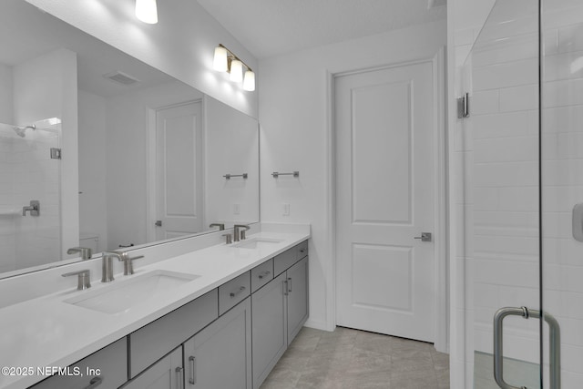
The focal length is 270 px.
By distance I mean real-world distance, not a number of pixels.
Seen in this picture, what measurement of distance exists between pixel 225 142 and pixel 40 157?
1271mm

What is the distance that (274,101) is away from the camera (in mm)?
2576

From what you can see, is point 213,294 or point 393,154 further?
point 393,154

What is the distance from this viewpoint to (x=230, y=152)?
229cm

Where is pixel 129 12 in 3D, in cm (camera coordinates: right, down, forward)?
(-84, -95, 142)

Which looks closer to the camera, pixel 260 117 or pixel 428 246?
pixel 428 246

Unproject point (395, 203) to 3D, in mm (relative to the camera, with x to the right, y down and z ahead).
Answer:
(867, 76, 2262)

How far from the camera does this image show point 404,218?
2238mm

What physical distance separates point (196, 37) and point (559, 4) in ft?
6.17

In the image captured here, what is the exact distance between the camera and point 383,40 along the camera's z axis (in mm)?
2219

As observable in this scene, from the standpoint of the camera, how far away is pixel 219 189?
214 cm

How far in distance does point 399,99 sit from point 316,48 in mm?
862

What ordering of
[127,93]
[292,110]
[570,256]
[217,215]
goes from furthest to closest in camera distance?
1. [292,110]
2. [217,215]
3. [127,93]
4. [570,256]

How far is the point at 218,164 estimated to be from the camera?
2129 millimetres

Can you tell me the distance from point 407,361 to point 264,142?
213 centimetres

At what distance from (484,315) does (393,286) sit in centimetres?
118

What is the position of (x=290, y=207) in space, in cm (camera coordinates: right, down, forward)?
(-1, 12, 251)

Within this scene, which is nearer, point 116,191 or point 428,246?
point 116,191

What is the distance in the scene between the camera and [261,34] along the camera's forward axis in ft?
7.33

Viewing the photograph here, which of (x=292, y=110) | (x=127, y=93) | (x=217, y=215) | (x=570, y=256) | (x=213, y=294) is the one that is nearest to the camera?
(x=570, y=256)

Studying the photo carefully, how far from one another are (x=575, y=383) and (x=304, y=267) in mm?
1746

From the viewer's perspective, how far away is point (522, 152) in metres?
0.84

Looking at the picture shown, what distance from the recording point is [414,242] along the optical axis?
2.21 m
